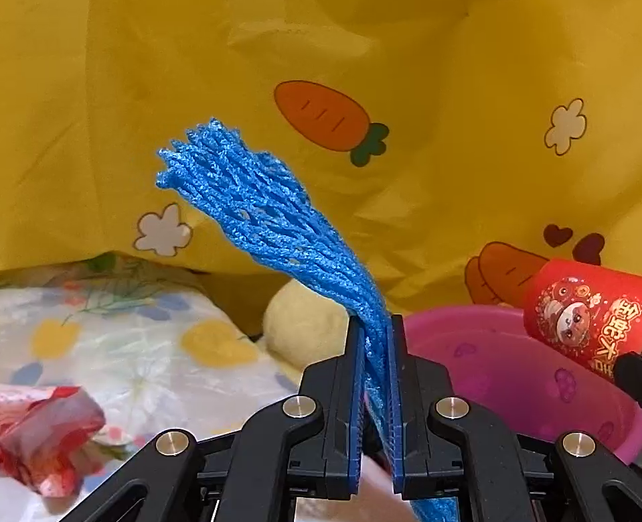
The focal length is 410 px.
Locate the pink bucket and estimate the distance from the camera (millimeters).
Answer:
[487, 372], 397 millimeters

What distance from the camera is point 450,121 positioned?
515mm

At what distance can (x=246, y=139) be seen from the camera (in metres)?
0.47

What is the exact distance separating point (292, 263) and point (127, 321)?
34.4 cm

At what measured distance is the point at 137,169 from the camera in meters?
0.35

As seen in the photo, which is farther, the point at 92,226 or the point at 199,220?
the point at 199,220

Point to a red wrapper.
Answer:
(40, 425)

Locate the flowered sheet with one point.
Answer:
(112, 330)

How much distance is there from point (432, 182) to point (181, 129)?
0.35 m

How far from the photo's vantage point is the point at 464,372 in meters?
0.40

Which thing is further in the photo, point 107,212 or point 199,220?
point 199,220

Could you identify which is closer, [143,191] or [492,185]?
[143,191]

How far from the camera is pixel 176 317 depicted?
0.41 meters

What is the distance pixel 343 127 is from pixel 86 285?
0.37 meters

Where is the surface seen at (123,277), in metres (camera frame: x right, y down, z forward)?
(-0.239, 0.023, 0.452)

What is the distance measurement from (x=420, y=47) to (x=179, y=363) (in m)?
0.47

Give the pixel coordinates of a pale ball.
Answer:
(300, 325)

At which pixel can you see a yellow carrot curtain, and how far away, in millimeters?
[381, 36], 451 millimeters

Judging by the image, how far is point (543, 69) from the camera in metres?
0.40

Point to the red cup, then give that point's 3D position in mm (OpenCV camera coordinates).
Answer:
(602,317), at (132, 30, 160)

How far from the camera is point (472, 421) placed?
0.07m

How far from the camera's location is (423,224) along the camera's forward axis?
1.900ft

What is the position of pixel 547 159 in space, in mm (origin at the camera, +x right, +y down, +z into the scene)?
(257, -115, 405)
